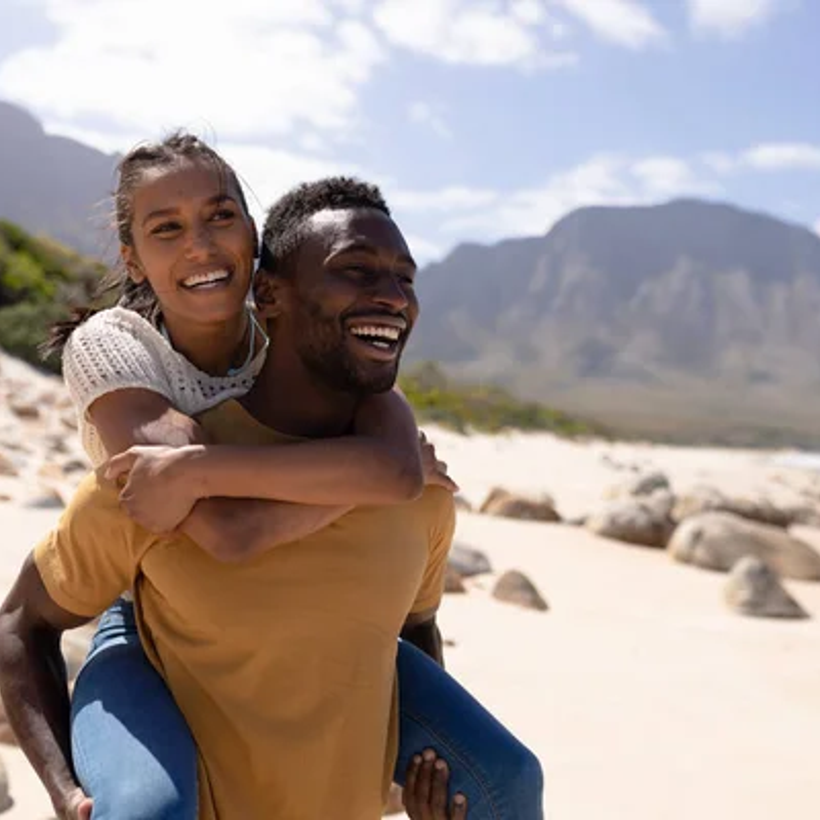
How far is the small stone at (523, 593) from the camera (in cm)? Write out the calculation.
Edges: (491, 589), (548, 606)
Real size ~ 39.8 cm
Size in the image = sqrt((548 - 491)**2 + (606 - 589)**2) = 59 px
Focal length ~ 1050 px
Distance from the camera = focal length * real size / size in the image = 1050 * 39.8 / 59 = 708.3 cm
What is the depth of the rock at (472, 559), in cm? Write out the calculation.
Edges: (448, 562), (490, 562)
Real size ~ 31.2 cm
Size in the image = 490 - 448 = 42 px
Distance from the camera = focal length * real size / size in the image = 1050 * 31.2 / 42 = 780.0 cm
